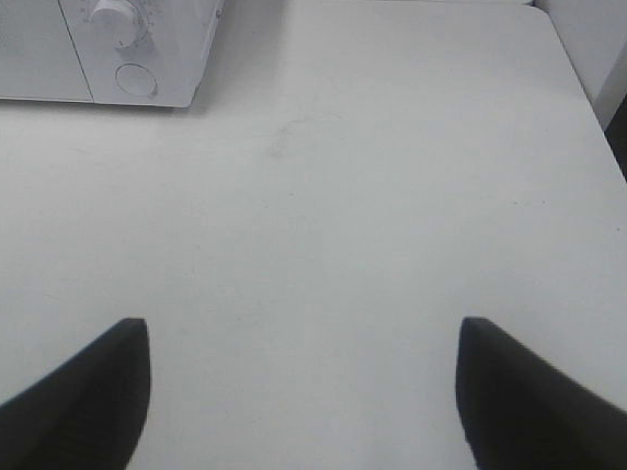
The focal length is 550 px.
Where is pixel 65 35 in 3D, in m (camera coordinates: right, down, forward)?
(-0.211, -0.170, 0.460)

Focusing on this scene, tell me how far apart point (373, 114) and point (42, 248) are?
12.62 inches

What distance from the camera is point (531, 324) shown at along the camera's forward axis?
0.400 metres

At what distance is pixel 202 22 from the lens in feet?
1.748

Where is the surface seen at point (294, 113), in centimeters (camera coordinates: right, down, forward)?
(-1.9, -12.1, 53.7)

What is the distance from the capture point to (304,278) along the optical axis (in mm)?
418

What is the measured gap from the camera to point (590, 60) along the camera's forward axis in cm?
58.4

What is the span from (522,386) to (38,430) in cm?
7.3

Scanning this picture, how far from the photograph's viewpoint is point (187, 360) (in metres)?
0.377

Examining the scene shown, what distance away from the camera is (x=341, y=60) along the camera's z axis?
1.943 ft

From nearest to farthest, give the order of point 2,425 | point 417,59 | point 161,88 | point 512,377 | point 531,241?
point 2,425, point 512,377, point 531,241, point 161,88, point 417,59

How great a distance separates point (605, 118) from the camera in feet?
1.970

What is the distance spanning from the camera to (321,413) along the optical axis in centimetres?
35.7

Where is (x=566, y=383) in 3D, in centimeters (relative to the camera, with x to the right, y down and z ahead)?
(4.1, 2.4, 9.1)

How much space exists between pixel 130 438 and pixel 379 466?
10.45 inches

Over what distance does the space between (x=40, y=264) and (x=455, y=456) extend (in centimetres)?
32.6

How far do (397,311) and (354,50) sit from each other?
33.0 centimetres

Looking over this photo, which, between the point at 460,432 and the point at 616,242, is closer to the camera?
the point at 460,432

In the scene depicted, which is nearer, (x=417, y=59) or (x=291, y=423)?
(x=291, y=423)

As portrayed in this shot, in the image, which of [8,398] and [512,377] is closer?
[512,377]

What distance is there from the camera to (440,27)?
0.636 metres

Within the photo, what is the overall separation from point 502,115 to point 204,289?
338mm

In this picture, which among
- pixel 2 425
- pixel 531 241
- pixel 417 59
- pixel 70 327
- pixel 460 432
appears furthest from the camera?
pixel 417 59
